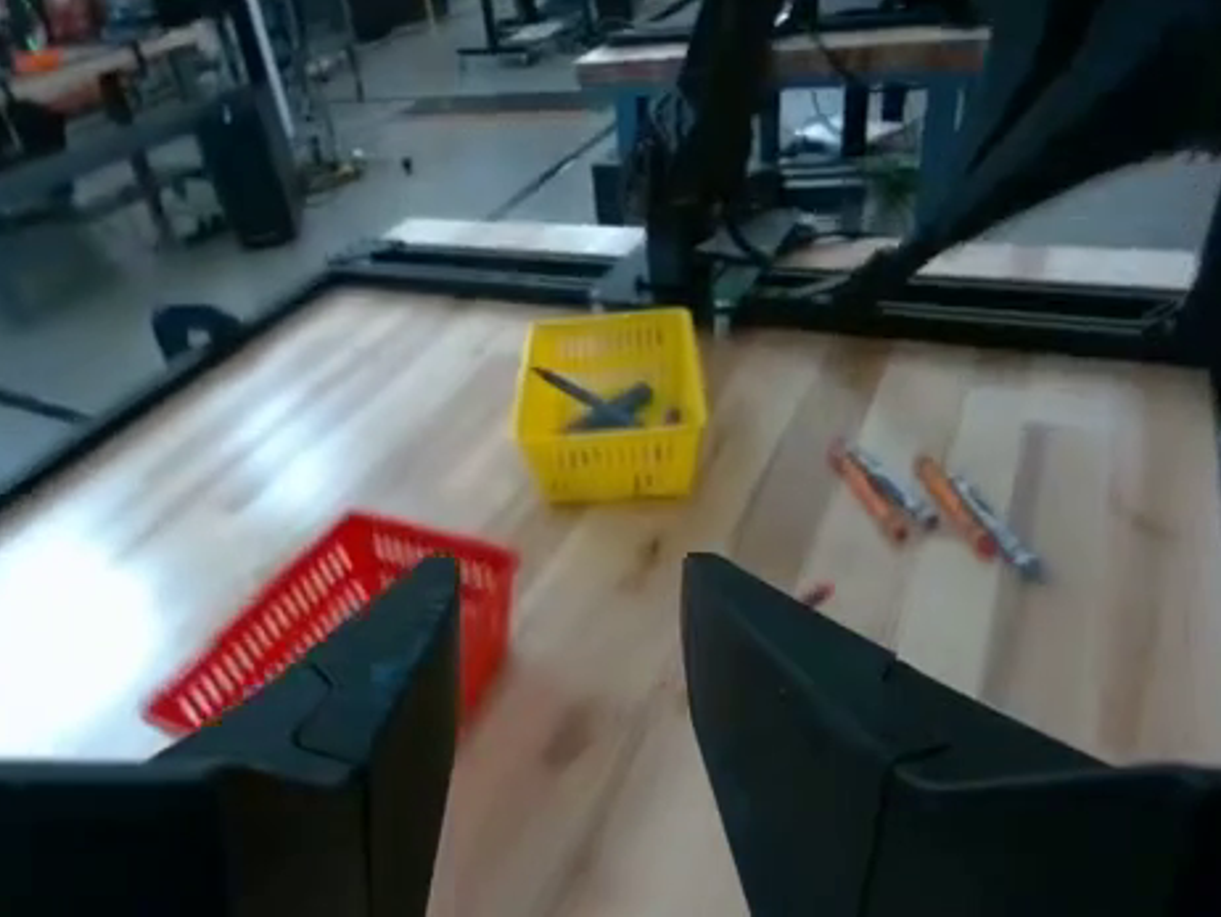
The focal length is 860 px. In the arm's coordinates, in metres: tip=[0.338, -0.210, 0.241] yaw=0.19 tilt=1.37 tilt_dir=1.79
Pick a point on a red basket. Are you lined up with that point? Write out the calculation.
Red basket: pixel (371, 548)
Spot straight below the gripper: below the image
Error right in the image ≈ -0.112 m
Error up in the image ≈ 0.284 m
Image right, in the arm's axes = (cos(yaw), sin(yaw)) = (cos(0.19), sin(0.19)) = (0.982, 0.189)
Image up, in the arm's axes = (-sin(yaw), cos(yaw)) = (-0.189, 0.982)
Move = error right * image right + error up * image up = -0.112 * (0.982, 0.189) + 0.284 * (-0.189, 0.982) = (-0.164, 0.258) m
Target = tip + move = (0.338, -0.210) + (-0.164, 0.258) = (0.174, 0.048) m
Length of the move = sqrt((-0.164)^2 + 0.258^2) = 0.306 m
Lined up (within 0.02 m)? 0.306 >= 0.02, so no
